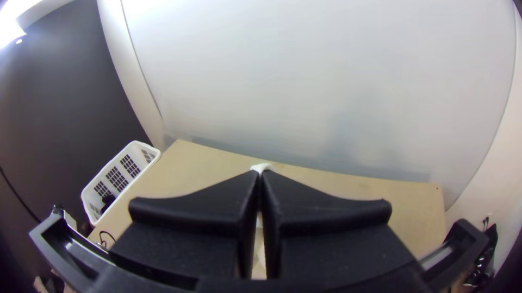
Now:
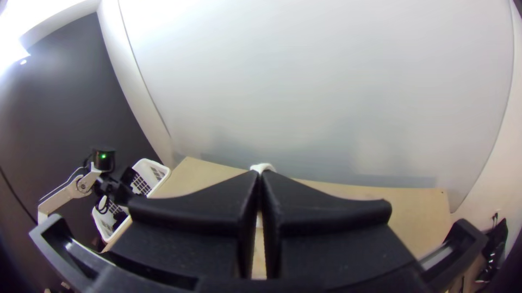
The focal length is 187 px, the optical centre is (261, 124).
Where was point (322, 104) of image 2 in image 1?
[319, 90]
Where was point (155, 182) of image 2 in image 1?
[145, 164]
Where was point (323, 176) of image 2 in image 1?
[316, 165]
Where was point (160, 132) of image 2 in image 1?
[152, 115]
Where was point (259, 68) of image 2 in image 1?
[257, 49]
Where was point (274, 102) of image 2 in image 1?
[270, 85]
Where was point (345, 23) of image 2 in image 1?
[348, 9]
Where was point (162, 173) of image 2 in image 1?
[153, 156]
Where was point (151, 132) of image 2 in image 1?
[143, 114]
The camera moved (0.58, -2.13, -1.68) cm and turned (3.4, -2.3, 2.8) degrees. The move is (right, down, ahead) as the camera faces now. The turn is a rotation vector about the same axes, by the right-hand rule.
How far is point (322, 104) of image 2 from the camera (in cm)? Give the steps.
Match in image 1: (319, 90)
Lens distortion: small
Corrected for the turn = (319, 90) rotated by (-3.4, 2.3, -2.8) degrees = (325, 98)
Parallax in y = 98 − 104 = -6 px, too small to triangulate
Depth by eye ≈ 59.4 cm
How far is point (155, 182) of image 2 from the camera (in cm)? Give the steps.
Match in image 1: (145, 164)
Lens distortion: too large to triangulate
Depth by eye ≈ 109.7 cm
